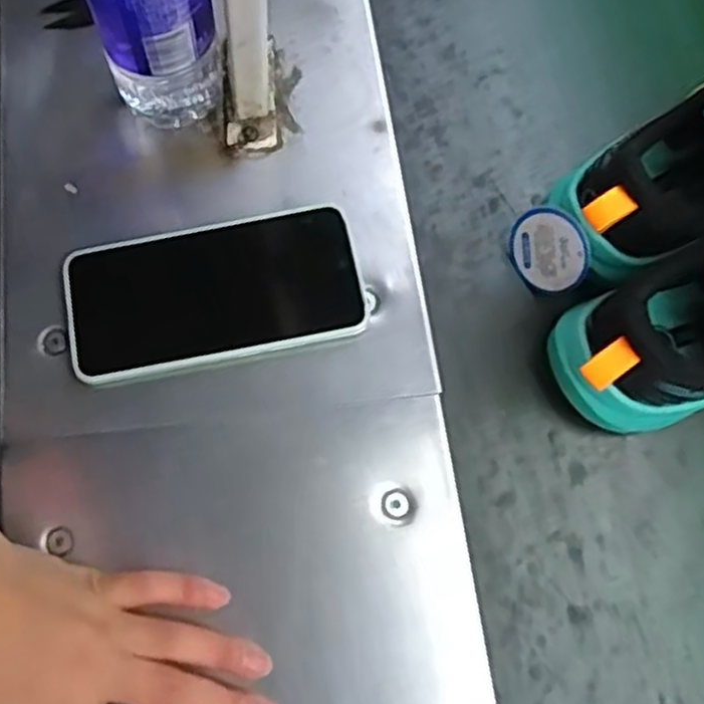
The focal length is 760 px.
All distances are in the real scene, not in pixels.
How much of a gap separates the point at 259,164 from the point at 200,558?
221 mm

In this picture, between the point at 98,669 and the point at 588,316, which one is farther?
the point at 588,316

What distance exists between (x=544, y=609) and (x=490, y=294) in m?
0.17

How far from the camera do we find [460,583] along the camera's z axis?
402 mm

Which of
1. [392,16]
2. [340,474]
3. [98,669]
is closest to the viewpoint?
[98,669]

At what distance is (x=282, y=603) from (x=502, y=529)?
0.12 meters

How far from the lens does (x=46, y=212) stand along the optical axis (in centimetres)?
41.5

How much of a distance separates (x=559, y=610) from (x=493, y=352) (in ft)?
0.45

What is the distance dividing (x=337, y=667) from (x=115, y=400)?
17.4 cm

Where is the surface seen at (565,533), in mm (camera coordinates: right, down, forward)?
(110, 93, 428)

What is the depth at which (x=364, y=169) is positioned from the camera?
0.44 meters

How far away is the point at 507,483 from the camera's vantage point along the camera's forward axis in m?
0.43

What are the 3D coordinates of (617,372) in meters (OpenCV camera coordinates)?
(0.118, 0.007, 0.365)

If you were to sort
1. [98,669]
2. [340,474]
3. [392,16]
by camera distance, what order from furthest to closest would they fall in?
1. [392,16]
2. [340,474]
3. [98,669]

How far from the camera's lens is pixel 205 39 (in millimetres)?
370

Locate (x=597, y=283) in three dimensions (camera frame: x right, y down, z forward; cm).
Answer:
(13.2, -3.9, 43.3)

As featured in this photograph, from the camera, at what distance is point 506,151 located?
1.560 ft

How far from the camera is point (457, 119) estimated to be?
47.6cm

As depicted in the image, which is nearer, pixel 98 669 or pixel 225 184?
pixel 98 669

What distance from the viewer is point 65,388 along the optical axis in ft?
1.31

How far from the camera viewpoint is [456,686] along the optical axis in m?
0.39

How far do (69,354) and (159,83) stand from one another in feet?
0.53

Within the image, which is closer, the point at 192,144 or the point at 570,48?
the point at 192,144
